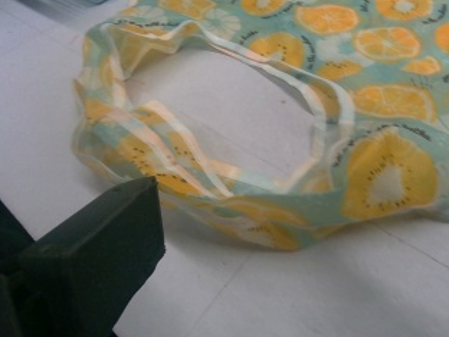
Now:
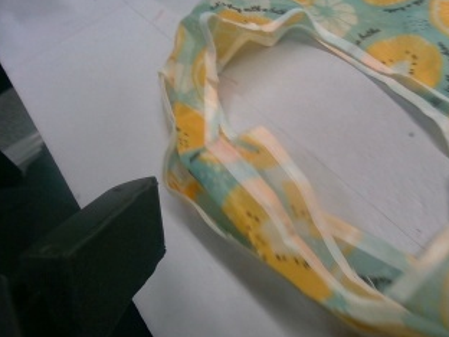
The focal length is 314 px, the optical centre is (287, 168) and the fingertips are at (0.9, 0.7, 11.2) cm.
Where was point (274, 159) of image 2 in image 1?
[162, 119]
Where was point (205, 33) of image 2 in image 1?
[107, 41]
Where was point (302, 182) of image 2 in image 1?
[186, 132]
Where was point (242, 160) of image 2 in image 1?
[134, 118]
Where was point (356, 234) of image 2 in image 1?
[236, 170]
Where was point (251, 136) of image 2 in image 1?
[144, 106]
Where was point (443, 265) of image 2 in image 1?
[301, 181]
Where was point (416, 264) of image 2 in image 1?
[282, 184]
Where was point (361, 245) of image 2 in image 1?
[240, 178]
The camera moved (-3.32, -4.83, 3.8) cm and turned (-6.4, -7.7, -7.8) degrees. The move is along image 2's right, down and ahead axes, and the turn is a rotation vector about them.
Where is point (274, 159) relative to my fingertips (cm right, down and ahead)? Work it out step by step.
Match in image 1: (162, 119)
Lens distortion: small
With the camera's turn undone = (162, 119) rotated by (6.4, 7.7, 7.8) degrees = (216, 72)
Parallax in y = 72 - 159 = -87 px
Pixels from centre = 72 - 168 = -96 px
Depth = (focal length * move down - pixels from centre * move ahead) / parallax = (314 * (-4.83) - (-96) * 3.8) / (-87) = (-1516.62 - (-364.8)) / (-87) = -1151.82 / (-87) = 13.2 cm
Right of the camera = (x - centre x) * depth / focal length = (274 - 287) * 13.2 / 314 = -0.5 cm
Down from the camera = (y - centre y) * depth / focal length = (159 - 168) * 13.2 / 314 = -0.4 cm
Offset = (right, down, depth) - fingertips = (-0.5, -0.4, 13.2) - (0.9, 0.7, 11.2) = (-1.4, -1.1, 2.0) cm
Between the fingers? no
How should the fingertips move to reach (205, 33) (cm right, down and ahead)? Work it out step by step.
Match in image 1: (107, 41)
Lens distortion: small
With the camera's turn undone = (107, 41) rotated by (6.4, 7.7, 7.8) degrees = (172, -13)
Parallax in y = -13 - 33 = -46 px
Pixels from centre = -13 - 168 = -181 px
Depth = (focal length * move down - pixels from centre * move ahead) / parallax = (314 * (-4.83) - (-181) * 3.8) / (-46) = (-1516.62 - (-687.8)) / (-46) = -828.82 / (-46) = 18.0 cm
Right of the camera = (x - centre x) * depth / focal length = (205 - 287) * 18.0 / 314 = -4.7 cm
Down from the camera = (y - centre y) * depth / focal length = (33 - 168) * 18.0 / 314 = -7.7 cm
Offset = (right, down, depth) - fingertips = (-4.7, -7.7, 18.0) - (0.9, 0.7, 11.2) = (-5.6, -8.4, 6.8) cm
Between the fingers? no
